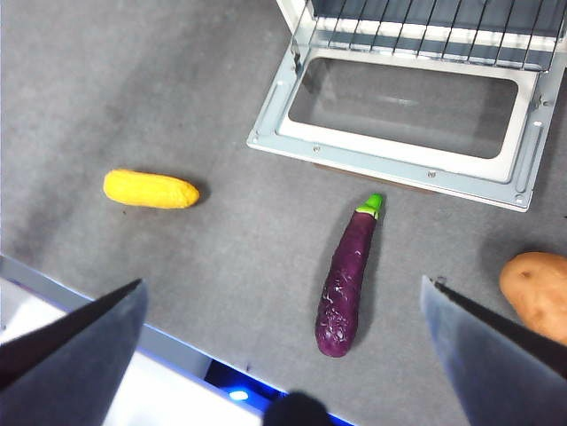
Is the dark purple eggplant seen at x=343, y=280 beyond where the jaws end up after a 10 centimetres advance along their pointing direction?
yes
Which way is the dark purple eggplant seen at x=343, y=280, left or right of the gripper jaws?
right
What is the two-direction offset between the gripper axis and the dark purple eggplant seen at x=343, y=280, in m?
right: 0.052 metres, down: 0.129 metres
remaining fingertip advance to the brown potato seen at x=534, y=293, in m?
about 0.162 metres
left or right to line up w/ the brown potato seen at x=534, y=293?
right
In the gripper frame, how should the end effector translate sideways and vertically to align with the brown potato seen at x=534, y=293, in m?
right: 0.197 metres, down: 0.106 metres
